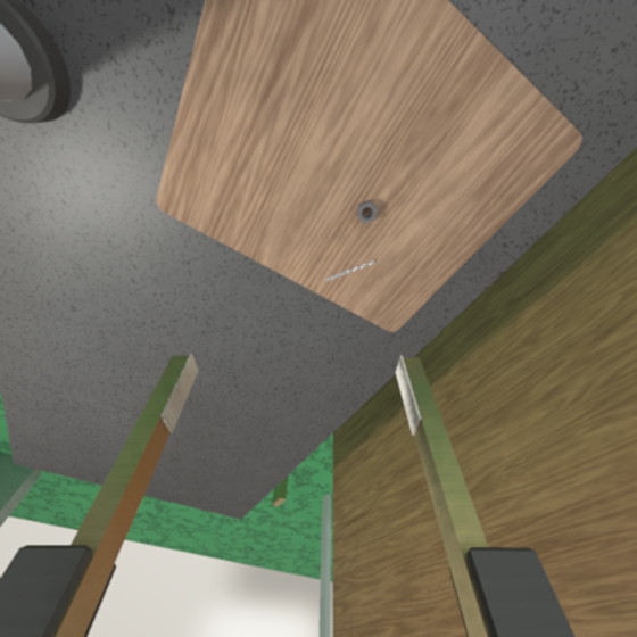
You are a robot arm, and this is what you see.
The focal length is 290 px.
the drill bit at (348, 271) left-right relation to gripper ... Right
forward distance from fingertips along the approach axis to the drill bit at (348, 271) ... 21.5 centimetres
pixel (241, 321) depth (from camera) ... 42.1 centimetres
